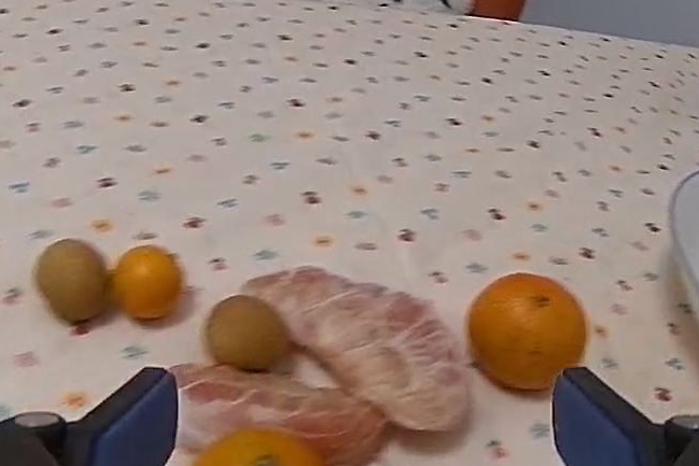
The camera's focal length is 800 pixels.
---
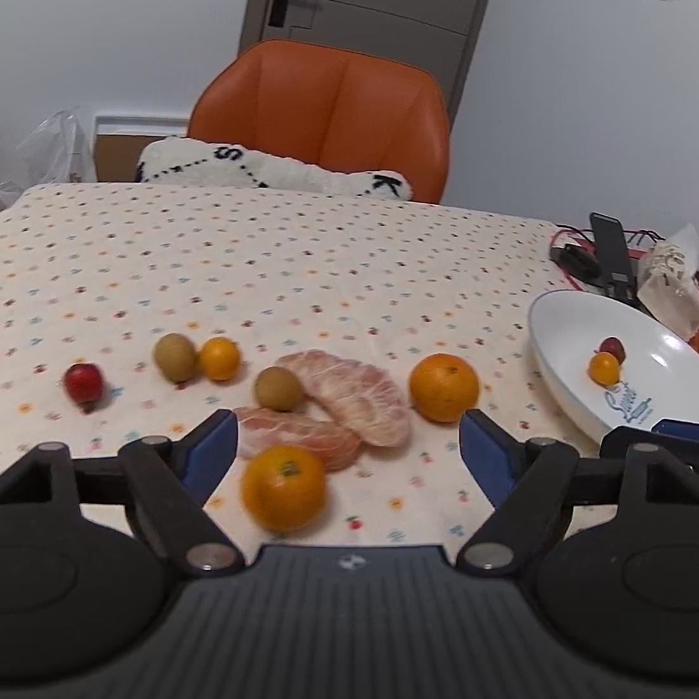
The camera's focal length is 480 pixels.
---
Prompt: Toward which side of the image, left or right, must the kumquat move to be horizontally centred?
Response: right

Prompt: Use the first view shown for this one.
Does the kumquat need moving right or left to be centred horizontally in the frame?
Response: right

